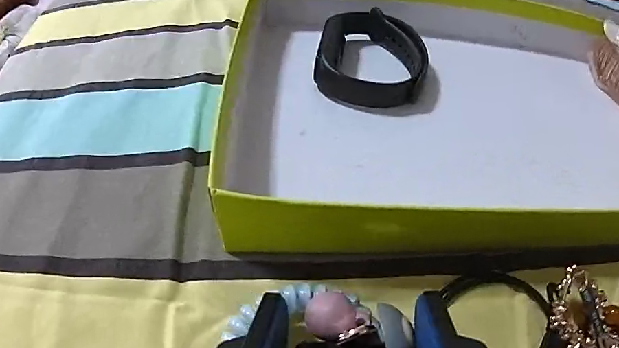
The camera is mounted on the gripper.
**Is the black wristband narrow enough to fit between gripper fingers opened all the way to 90 mm? (yes/no)**
Yes

**To put the striped cloth seen at x=71, y=267 where the black wristband is, should it go right or left in the photo?**
Right

**Is the black wristband positioned nearer to the camera than the striped cloth seen at x=71, y=267, or farther away from it? Answer with closer or farther.**
Farther

**Looking at the frame, which way is the black wristband from the striped cloth seen at x=71, y=267, up or down?**
Up

